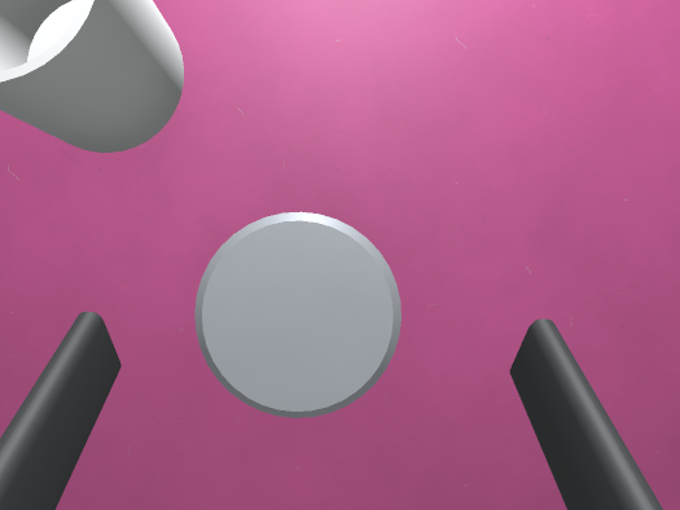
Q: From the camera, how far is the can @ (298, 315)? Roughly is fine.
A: About 0.17 metres from the camera.
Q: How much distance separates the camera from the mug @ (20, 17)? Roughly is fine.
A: The mug @ (20, 17) sits about 0.19 metres away.
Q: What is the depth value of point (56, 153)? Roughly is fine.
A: Point (56, 153) sits about 0.21 metres away.
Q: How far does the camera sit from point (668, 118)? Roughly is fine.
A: 0.22 metres or so.
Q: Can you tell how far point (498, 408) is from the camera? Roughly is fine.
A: Roughly 0.21 metres from the viewpoint.
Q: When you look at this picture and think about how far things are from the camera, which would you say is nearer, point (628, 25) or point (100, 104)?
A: The closer one is point (100, 104).
